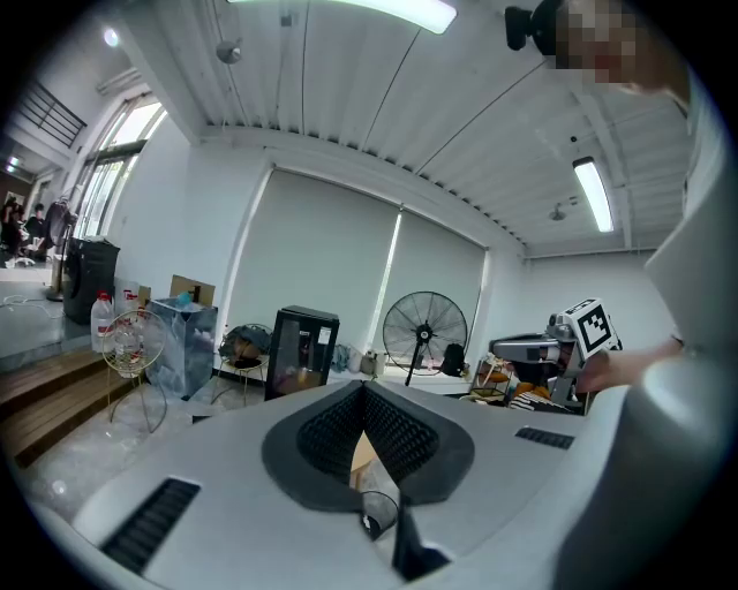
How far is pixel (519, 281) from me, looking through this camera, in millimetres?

Approximately 2753 millimetres

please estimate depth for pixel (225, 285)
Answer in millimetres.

Approximately 1541 millimetres

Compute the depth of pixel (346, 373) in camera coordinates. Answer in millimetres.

Approximately 1879 millimetres

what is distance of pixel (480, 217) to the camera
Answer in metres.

Approximately 2.297 metres

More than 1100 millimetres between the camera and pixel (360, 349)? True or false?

True

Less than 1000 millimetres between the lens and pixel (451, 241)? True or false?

False

